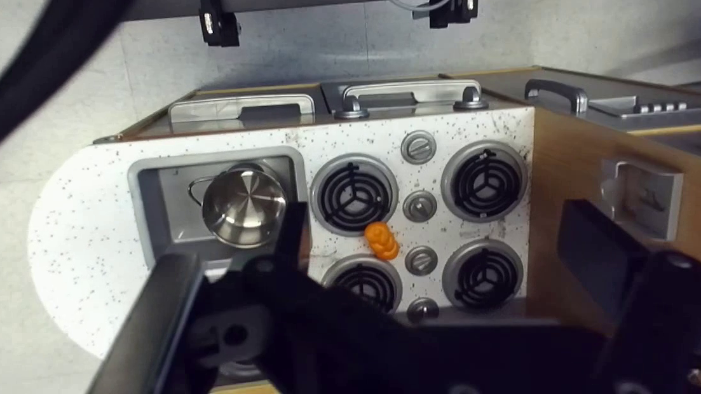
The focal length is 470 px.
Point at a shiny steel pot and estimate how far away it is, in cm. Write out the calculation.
Position in the image: (243, 204)
Endpoints: (203, 219), (284, 195)
Size in pixels = √((284 - 203)² + (219 - 195)²) = 84 px
Actual size ≈ 13.0 cm
Distance = focal length × actual size / size in pixels = 470 × 13.0 / 84 = 72.7 cm
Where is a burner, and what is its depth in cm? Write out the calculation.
Position in the image: (353, 191)
Endpoints: (334, 159), (369, 223)
Size in pixels = √((369 - 334)² + (223 - 159)²) = 73 px
Actual size ≈ 11.3 cm
Distance = focal length × actual size / size in pixels = 470 × 11.3 / 73 = 72.8 cm
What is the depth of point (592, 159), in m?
0.549
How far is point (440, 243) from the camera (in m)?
0.743
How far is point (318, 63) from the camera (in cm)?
125.6
